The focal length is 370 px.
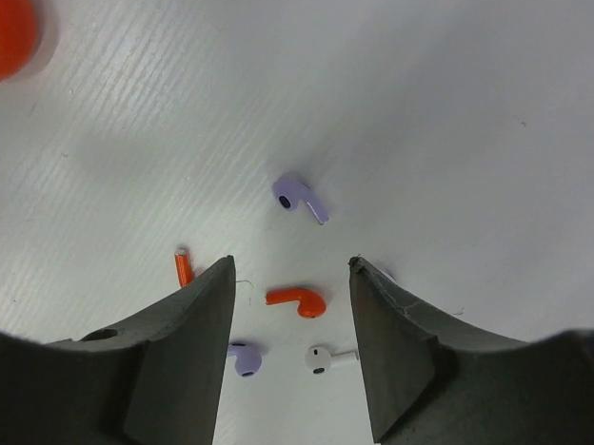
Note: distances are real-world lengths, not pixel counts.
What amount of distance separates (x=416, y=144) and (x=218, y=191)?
0.312ft

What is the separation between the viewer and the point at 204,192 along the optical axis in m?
0.17

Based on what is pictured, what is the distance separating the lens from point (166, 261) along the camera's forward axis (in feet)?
0.62

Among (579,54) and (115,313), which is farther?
(115,313)

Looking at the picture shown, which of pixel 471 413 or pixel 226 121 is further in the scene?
pixel 226 121

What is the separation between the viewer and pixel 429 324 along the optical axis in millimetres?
81

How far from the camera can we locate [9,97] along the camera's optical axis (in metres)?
0.15

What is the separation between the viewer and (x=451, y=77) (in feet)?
0.53

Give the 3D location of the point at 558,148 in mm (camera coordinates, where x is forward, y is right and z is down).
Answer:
(178, 126, -36)

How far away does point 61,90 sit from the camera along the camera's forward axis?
154mm

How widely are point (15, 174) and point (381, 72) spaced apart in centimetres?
16.9

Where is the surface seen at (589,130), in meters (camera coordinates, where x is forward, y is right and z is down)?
(0.175, 0.139, -0.044)

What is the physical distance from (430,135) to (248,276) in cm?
11.3

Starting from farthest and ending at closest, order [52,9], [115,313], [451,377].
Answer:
[115,313] > [52,9] > [451,377]

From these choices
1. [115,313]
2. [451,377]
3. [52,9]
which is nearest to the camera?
[451,377]

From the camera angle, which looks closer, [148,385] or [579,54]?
[148,385]

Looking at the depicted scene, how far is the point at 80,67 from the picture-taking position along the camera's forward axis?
0.15 m

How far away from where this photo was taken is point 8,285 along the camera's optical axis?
0.618 ft

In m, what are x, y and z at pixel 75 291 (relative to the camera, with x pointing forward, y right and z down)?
(0.192, -0.116, 0.036)

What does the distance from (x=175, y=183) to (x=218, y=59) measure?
0.06m

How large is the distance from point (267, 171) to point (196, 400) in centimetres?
10.9

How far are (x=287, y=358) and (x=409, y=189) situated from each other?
0.12 meters

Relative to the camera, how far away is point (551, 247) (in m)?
0.20
